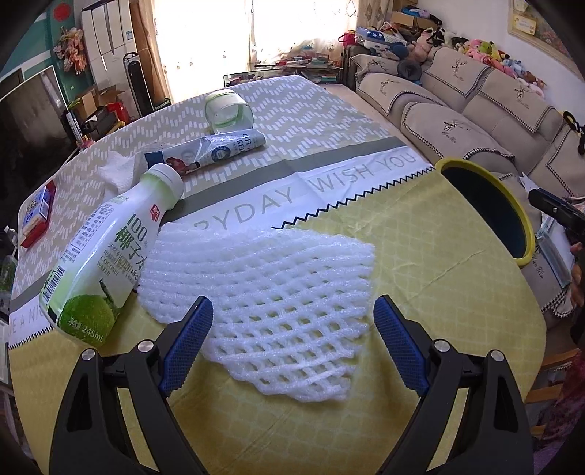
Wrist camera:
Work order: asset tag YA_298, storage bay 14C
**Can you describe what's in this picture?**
A black two-fingered gripper reaches toward a crumpled white textured cloth on a table, with a green and white can and other items nearby and a sofa in the background.

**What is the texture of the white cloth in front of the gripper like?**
It has a bumpy, ribbed texture with rows of small raised ridges.

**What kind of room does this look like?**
It looks like a living room, with a sofa beside a cloth-covered table.

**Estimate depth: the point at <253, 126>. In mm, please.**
258 mm

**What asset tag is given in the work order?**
YA_298

